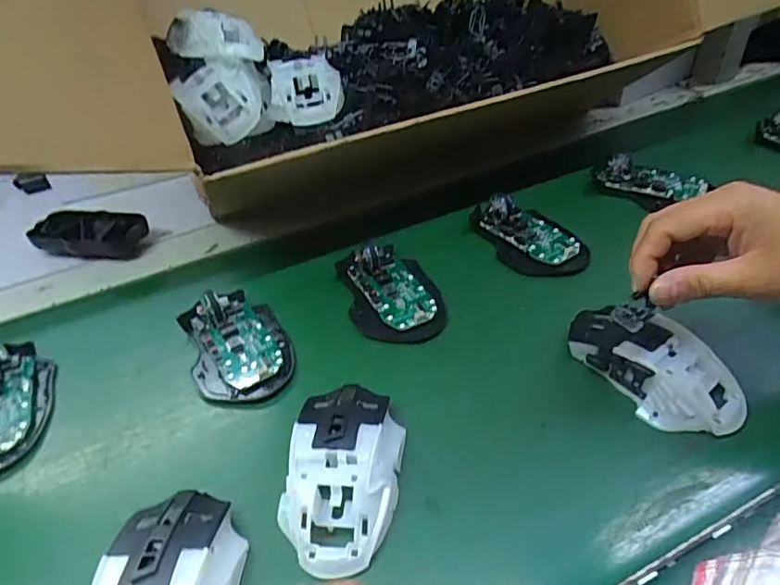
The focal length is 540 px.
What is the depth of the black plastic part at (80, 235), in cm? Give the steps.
Opposite edges: (26, 231), (148, 235)
Actual size ≈ 12.1 cm
Size in the image = √((148 - 26)² + (235 - 231)²) = 122 px
Depth = focal length · actual size / size in the image = 540 · 12.1 / 122 = 53.6 cm
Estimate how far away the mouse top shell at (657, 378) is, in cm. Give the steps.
Opposite edges: (593, 310), (730, 435)
Actual size ≈ 12.2 cm
Size in the image = √((730 - 593)² + (435 - 310)²) = 185 px
Depth = focal length · actual size / size in the image = 540 · 12.2 / 185 = 35.6 cm
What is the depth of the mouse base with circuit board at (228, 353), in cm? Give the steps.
Opposite edges: (177, 317), (292, 377)
Actual size ≈ 9.8 cm
Size in the image = √((292 - 177)² + (377 - 317)²) = 130 px
Depth = focal length · actual size / size in the image = 540 · 9.8 / 130 = 40.7 cm
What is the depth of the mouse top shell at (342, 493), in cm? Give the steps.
Opposite edges: (359, 385), (324, 578)
Actual size ≈ 11.5 cm
Size in the image = √((359 - 324)² + (578 - 385)²) = 196 px
Depth = focal length · actual size / size in the image = 540 · 11.5 / 196 = 31.7 cm
